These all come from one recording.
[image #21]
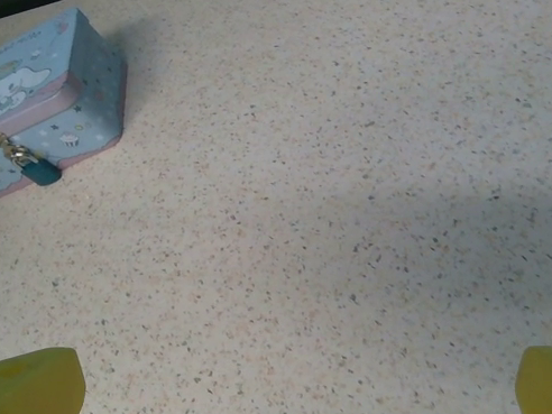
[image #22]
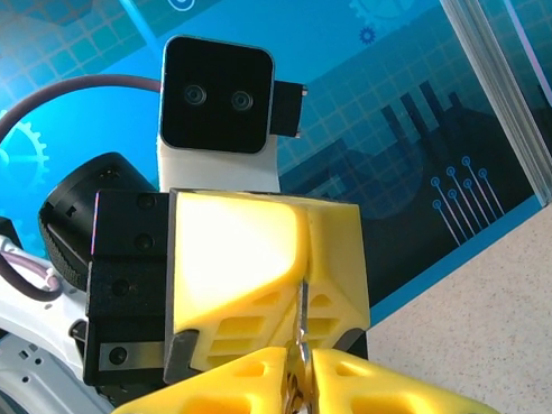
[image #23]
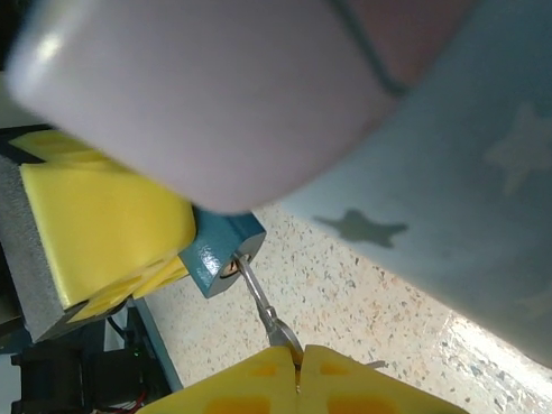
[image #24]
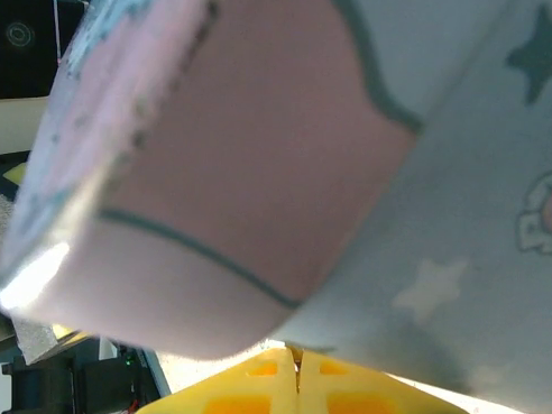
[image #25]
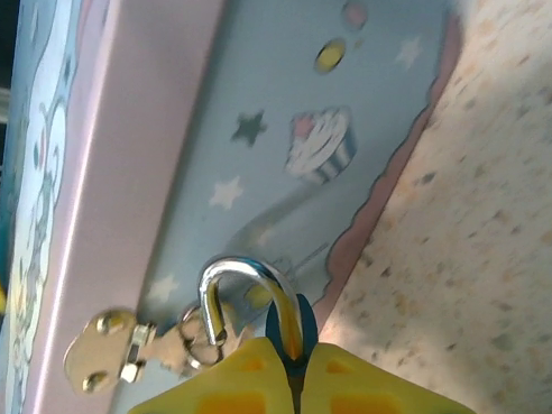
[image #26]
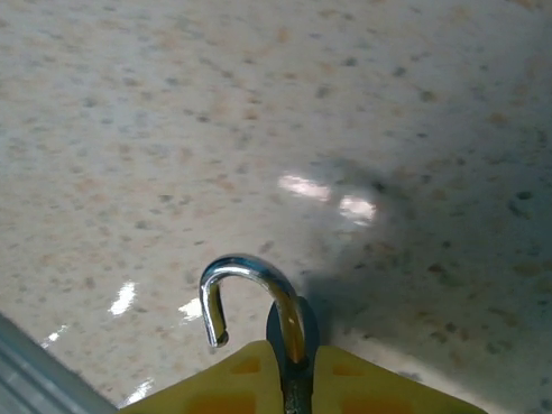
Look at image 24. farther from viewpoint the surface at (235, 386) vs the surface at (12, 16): The surface at (12, 16)
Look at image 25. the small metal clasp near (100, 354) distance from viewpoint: 4 in
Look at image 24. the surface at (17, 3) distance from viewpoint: 6 in
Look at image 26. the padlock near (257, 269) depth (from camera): 4 in
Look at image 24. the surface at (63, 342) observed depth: 5 in
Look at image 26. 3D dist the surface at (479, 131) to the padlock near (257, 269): 2 in
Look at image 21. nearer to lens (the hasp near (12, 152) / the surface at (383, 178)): The surface at (383, 178)
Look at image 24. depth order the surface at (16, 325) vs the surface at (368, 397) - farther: The surface at (16, 325)
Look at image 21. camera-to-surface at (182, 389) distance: 11 in
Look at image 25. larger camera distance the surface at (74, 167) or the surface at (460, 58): The surface at (460, 58)
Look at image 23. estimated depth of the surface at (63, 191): 4 in
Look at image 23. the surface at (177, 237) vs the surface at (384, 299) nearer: The surface at (177, 237)
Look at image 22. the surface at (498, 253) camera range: 29 in
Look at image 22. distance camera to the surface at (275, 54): 30 in
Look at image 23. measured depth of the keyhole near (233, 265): 4 in
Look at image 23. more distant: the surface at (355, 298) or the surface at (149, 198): The surface at (355, 298)
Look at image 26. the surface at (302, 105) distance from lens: 4 in
